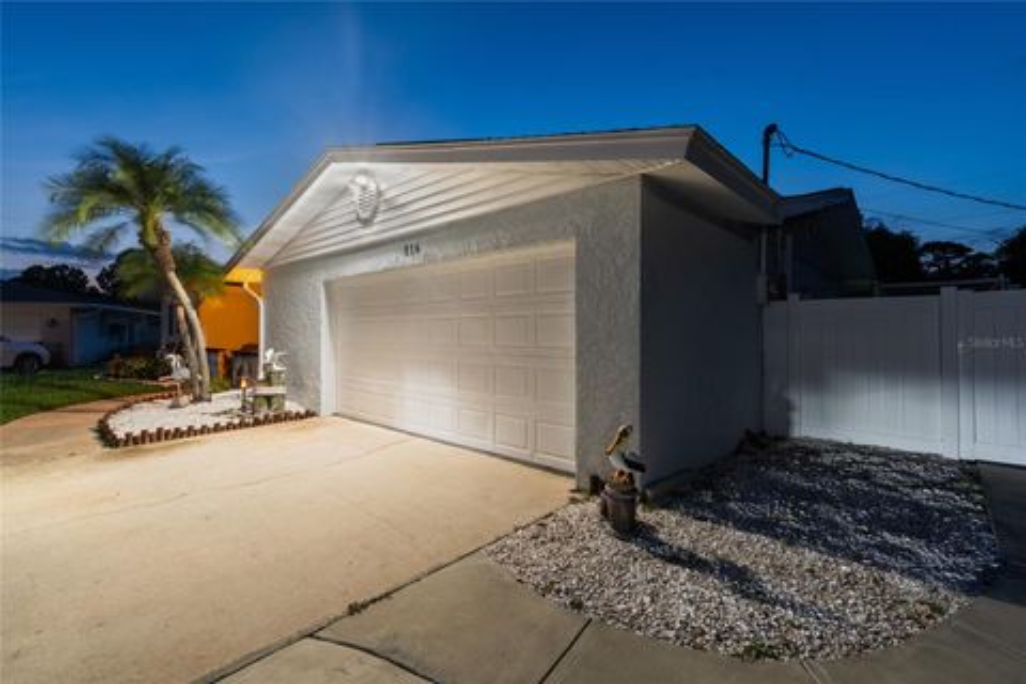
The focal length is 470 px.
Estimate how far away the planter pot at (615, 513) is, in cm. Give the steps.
Edge pixels: (618, 489), (618, 535)
Real span ≈ 32.5 cm
Span in pixels = 535 - 489 = 46 px
Depth = focal length * real span / span in pixels = 470 * 32.5 / 46 = 332.1 cm
